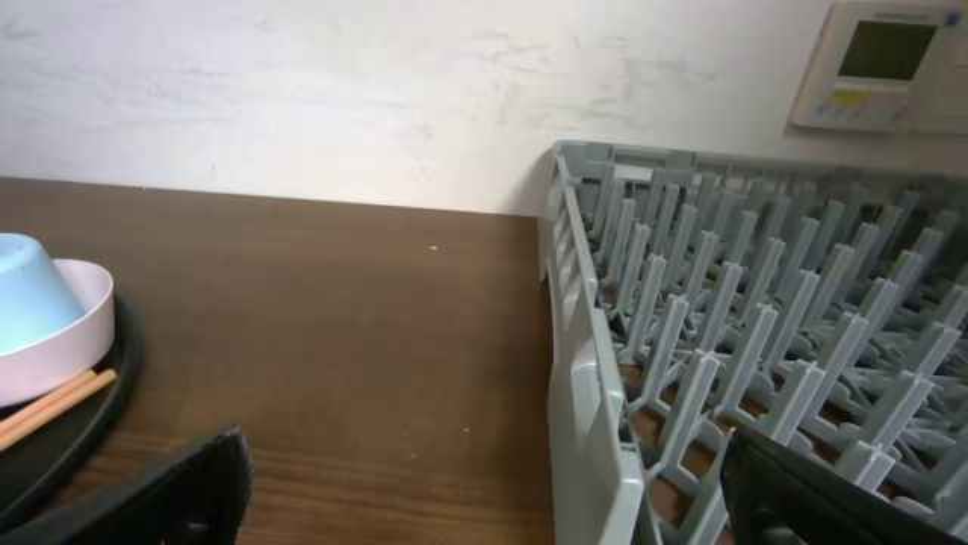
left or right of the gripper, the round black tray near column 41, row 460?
Left
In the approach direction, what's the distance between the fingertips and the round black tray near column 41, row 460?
133 mm
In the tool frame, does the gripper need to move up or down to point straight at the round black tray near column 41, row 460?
Down
